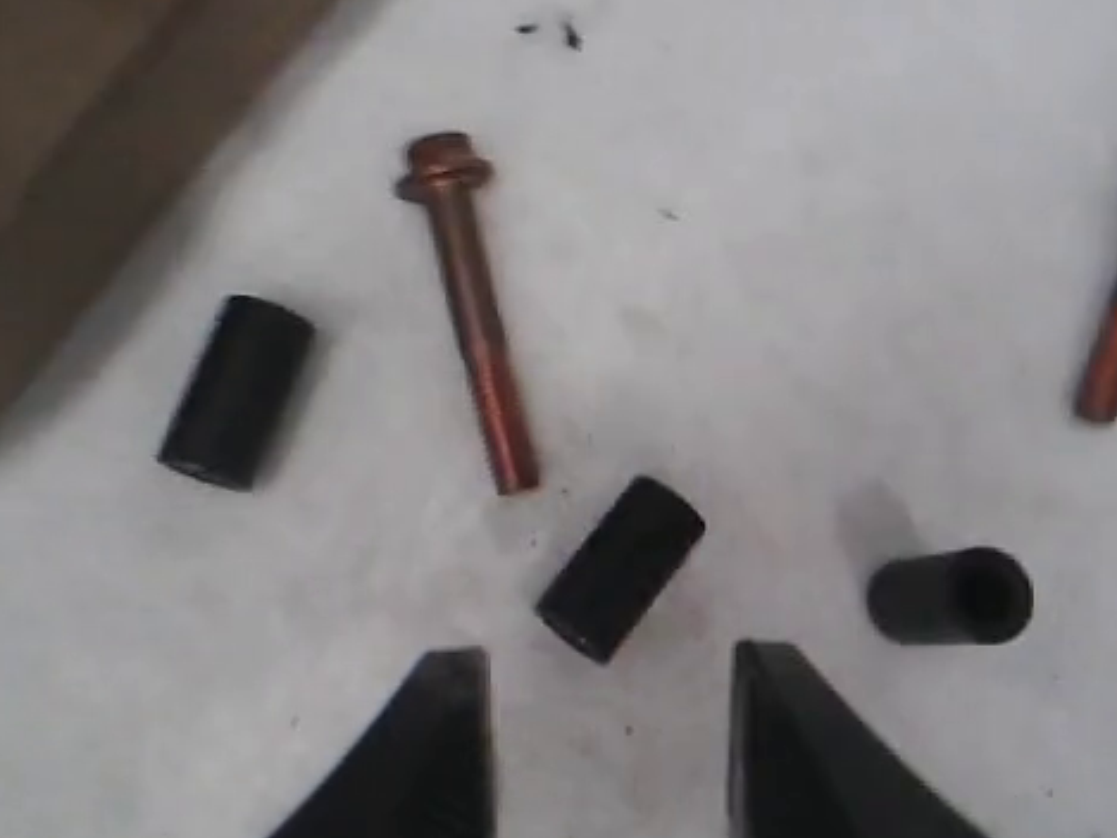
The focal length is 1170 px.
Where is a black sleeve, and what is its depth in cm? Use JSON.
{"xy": [620, 565], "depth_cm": 19.1}
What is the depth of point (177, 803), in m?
0.190
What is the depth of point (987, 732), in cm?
20.9
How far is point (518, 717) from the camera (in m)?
0.198
